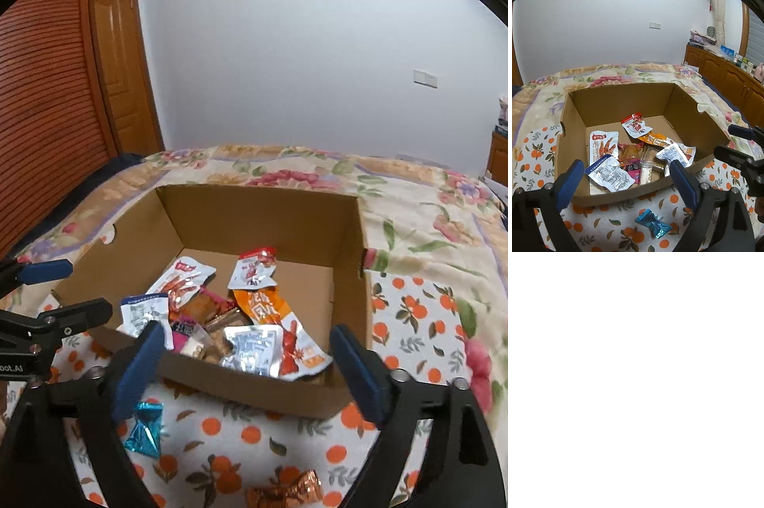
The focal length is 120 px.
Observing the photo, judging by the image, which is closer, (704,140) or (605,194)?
(605,194)

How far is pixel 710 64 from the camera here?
48.68 inches

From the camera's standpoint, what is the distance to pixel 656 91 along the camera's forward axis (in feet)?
1.114

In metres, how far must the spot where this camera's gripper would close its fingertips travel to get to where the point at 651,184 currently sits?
0.045

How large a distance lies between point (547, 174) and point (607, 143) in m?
0.183

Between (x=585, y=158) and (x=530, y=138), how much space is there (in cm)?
22.4

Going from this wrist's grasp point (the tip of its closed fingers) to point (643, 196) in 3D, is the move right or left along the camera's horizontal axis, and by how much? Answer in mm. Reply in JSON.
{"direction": "right", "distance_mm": 27}

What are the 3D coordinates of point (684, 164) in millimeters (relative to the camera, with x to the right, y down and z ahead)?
(107, 86, 245)

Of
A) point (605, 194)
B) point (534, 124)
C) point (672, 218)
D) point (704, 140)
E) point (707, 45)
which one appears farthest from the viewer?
point (707, 45)

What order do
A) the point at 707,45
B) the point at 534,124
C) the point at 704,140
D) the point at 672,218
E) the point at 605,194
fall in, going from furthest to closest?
the point at 707,45 > the point at 534,124 > the point at 704,140 > the point at 672,218 > the point at 605,194

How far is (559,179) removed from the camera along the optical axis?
0.233 feet

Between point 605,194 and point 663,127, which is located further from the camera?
point 663,127

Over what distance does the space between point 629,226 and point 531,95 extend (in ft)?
2.433

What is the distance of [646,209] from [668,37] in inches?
77.30

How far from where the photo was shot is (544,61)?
1.052 meters

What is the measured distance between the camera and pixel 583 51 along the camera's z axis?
1214 mm

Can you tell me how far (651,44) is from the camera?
4.680 feet

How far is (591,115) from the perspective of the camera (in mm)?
318

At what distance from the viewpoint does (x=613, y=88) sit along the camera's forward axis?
0.288 metres

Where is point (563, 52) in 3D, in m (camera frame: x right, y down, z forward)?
(-0.939, -0.976, 1.104)

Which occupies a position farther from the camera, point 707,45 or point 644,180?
point 707,45

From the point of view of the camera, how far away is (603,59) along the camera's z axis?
1.391 m

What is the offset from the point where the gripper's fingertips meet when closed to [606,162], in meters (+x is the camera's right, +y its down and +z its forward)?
(-0.052, 0.037, 0.099)

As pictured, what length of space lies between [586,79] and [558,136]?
0.613 meters

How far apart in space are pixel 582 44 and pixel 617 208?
66.02 inches

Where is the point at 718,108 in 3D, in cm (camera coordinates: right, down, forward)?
(47.9, -10.6, 58.3)

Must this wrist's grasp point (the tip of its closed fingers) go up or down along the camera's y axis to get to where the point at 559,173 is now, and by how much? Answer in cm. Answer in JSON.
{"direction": "down", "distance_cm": 2.4}
